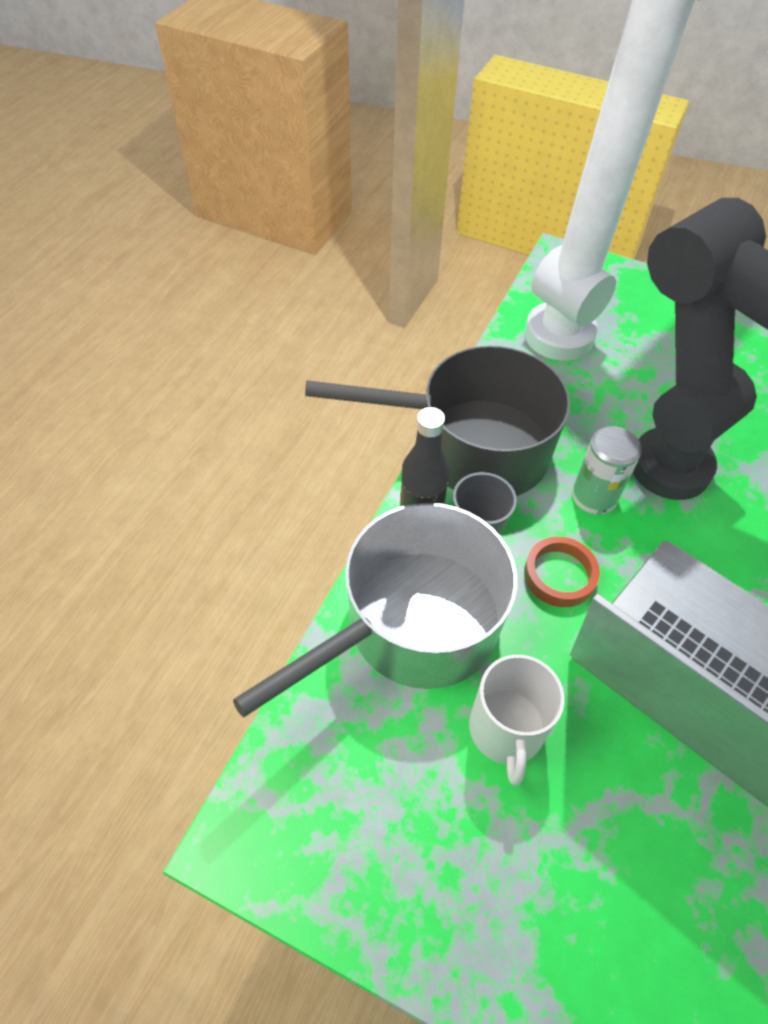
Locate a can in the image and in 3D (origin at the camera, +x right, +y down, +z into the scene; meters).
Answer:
(606, 469), at (0.293, -0.056, 0.969)

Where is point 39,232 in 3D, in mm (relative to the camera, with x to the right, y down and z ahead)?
(-1173, -952, 2509)

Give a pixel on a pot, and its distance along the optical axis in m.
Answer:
[415,602], 0.964 m

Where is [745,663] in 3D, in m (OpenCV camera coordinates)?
(0.448, 0.188, 0.914)

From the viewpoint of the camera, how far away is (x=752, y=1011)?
0.720 meters

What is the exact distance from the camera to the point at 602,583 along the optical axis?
0.990 metres

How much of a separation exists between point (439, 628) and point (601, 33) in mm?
2578

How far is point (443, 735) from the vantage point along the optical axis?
86.9 centimetres

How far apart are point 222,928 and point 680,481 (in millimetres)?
1116

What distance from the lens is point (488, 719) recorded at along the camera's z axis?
783 mm

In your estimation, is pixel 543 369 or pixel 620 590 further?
pixel 543 369

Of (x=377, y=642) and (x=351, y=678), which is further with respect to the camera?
(x=351, y=678)

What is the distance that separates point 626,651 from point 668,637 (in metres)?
0.189

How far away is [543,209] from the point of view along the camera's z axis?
2.337 meters

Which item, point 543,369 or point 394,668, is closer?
point 394,668

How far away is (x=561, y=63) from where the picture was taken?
2.718 metres

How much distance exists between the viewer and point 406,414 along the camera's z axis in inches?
81.40

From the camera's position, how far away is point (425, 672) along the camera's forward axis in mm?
856

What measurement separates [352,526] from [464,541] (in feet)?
2.993
